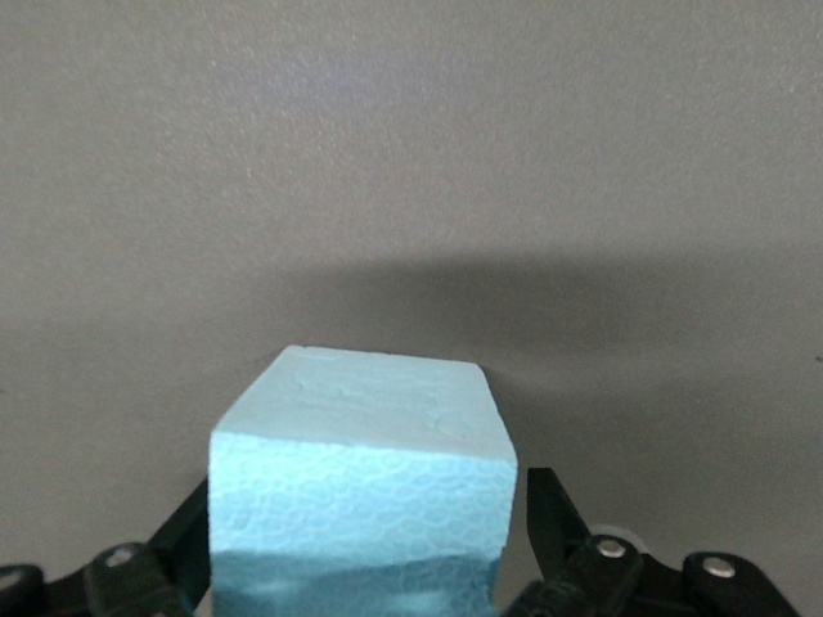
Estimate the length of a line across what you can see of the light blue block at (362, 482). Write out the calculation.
Real size ≈ 6.0 cm
Endpoints: (210, 482), (515, 482)
Size in the image = 515 - 210 = 305 px
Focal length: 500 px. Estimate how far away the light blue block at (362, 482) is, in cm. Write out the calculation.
Distance from the camera = focal length · real size / size in the image = 500 · 6.0 / 305 = 9.8 cm
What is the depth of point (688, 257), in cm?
14.5
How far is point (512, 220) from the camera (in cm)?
14.3
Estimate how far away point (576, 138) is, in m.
0.139
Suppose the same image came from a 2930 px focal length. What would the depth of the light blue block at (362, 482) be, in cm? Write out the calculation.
Distance from the camera = focal length · real size / size in the image = 2930 · 6.0 / 305 = 57.6 cm
